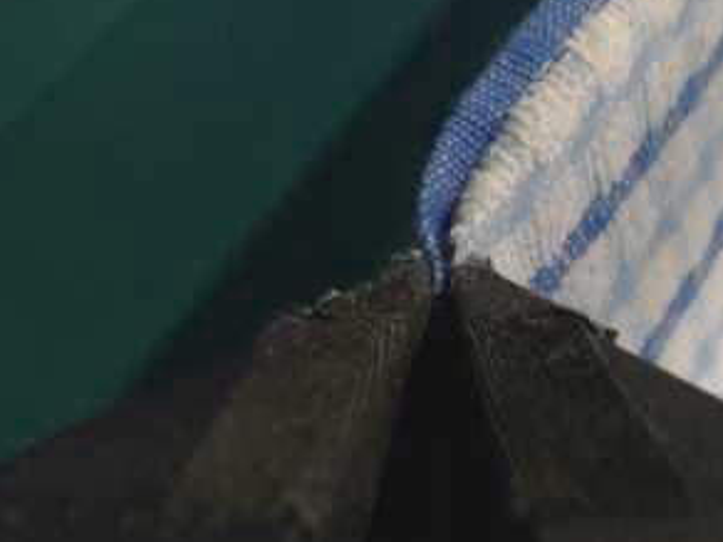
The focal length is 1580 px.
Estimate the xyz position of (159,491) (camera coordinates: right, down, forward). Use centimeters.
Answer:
(-1.2, 1.4, 9.8)

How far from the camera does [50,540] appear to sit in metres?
0.092

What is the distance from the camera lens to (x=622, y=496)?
0.097 metres

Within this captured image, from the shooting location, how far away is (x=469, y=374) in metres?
0.135

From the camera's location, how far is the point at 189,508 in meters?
0.095

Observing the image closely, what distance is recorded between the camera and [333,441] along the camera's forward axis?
10.7cm

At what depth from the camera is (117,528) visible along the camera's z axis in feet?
0.306

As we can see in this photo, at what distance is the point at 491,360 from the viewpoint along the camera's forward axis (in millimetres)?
128

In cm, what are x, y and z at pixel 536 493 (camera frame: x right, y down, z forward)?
(1.1, 1.4, 10.1)

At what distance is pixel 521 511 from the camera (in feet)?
0.324

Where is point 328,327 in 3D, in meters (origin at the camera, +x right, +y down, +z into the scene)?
(-0.003, 0.005, 0.138)

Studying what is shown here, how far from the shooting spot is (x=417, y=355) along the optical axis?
15.1cm
